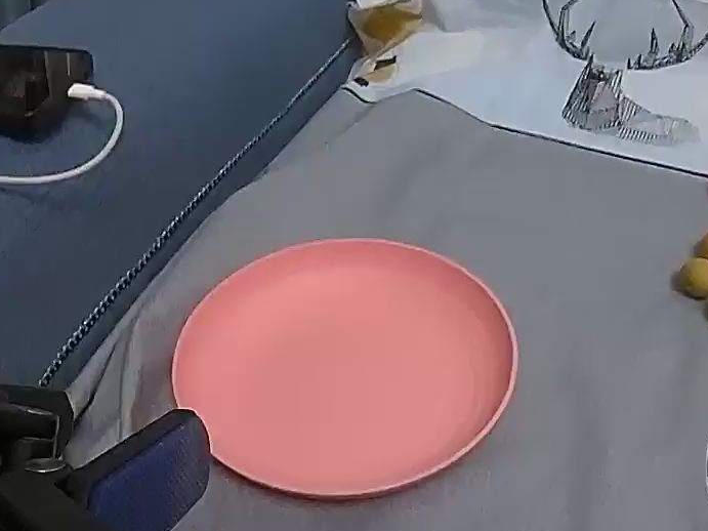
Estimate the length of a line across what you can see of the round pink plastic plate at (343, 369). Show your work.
Physical span: about 19.9 cm
Edge pixels: (170, 369), (516, 369)
Span in pixels = 516 - 170 = 346 px
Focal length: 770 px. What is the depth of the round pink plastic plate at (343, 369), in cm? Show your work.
Distance from the camera = focal length * physical span / span in pixels = 770 * 19.9 / 346 = 44.3 cm
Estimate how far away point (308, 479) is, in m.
0.39
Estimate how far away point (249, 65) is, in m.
0.57
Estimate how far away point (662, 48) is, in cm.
72.2
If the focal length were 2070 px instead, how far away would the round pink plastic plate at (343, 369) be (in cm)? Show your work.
Distance from the camera = focal length * physical span / span in pixels = 2070 * 19.9 / 346 = 119.1 cm
